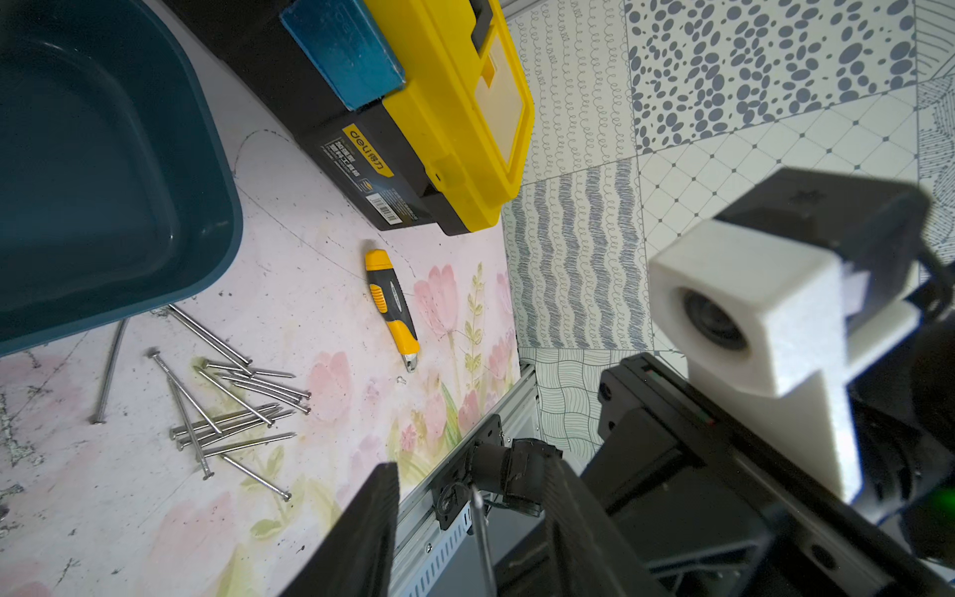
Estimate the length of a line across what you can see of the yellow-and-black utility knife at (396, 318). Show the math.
True span ≈ 15.4 cm
Edge pixels: (370, 251), (415, 367)
Apparent span = √((415 − 370)² + (367 − 251)²) = 124 px
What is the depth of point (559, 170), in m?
0.708
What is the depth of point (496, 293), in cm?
66.4
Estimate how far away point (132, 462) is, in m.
0.215
